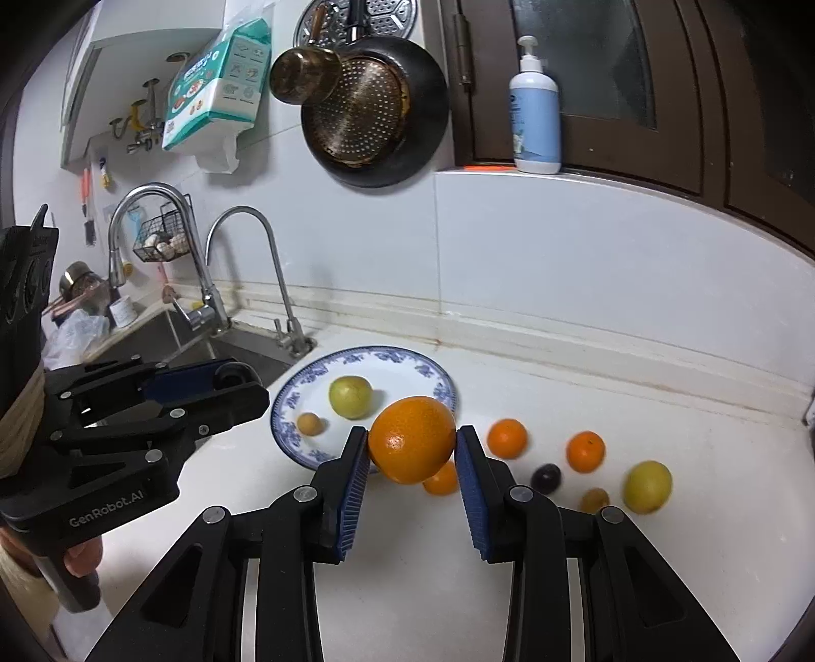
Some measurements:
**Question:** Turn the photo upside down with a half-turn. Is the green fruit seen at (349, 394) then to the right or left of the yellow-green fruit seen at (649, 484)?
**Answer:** right

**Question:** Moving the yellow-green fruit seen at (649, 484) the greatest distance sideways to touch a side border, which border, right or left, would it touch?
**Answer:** left

